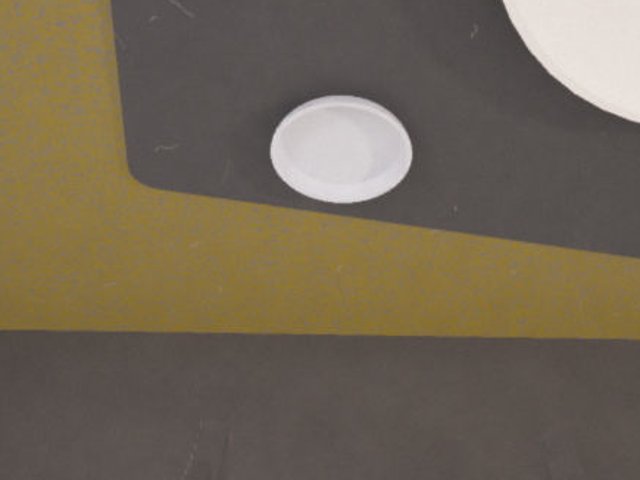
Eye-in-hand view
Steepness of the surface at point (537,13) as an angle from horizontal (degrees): 25°
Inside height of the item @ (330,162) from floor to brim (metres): 0.007 m
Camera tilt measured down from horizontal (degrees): 37°
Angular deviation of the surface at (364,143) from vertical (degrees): 90°
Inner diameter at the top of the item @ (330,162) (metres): 0.057 m
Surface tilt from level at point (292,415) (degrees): 90°
